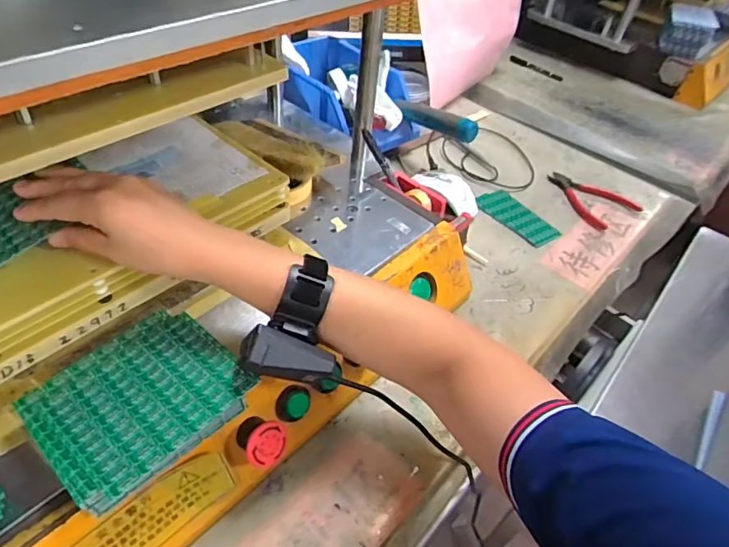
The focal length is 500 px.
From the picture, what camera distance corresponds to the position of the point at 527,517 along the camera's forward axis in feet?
1.02

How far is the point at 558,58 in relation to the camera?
1.14 metres

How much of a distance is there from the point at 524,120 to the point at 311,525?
0.87 meters

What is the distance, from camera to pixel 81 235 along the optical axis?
369 mm

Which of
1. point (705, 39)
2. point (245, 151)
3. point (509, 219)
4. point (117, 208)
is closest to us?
point (117, 208)

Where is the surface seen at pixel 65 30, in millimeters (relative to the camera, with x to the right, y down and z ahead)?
(-221, -179, 363)

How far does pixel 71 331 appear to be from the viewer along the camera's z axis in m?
0.39

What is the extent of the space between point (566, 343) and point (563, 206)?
0.848ft

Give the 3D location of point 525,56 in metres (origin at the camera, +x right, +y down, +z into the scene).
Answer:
(0.374, -0.503, 1.166)

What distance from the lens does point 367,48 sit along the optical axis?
571mm

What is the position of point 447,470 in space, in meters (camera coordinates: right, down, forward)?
(0.077, 0.184, 0.467)

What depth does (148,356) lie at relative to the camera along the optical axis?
38.7 centimetres

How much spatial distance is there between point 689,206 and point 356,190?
1.825 feet

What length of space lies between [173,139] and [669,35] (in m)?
1.02

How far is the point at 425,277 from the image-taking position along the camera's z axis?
0.57 metres

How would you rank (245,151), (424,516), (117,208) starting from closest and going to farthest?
1. (117,208)
2. (424,516)
3. (245,151)

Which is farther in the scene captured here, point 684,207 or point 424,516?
point 684,207

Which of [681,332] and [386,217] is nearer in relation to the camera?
[386,217]

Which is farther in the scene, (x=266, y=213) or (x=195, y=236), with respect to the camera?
(x=266, y=213)

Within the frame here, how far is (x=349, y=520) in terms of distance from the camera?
42.8 cm

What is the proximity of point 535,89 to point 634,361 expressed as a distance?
625 mm

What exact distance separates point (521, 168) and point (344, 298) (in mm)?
557

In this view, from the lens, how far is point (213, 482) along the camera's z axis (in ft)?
1.31
